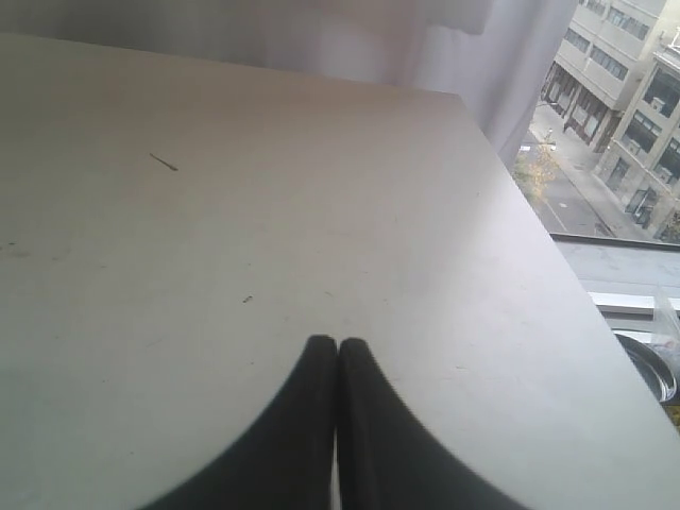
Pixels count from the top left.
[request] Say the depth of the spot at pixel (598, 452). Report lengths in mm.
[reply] Looks like 283 mm.
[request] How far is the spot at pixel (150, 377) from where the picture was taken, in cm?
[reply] Roughly 28.8 cm from the viewpoint.
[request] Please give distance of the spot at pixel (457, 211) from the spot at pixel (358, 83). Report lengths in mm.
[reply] My estimate is 299 mm.
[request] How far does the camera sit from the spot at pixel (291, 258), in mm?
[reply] 384 mm from the camera.
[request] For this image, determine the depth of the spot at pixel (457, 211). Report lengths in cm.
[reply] Maybe 46.3 cm.
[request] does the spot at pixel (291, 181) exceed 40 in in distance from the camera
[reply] no
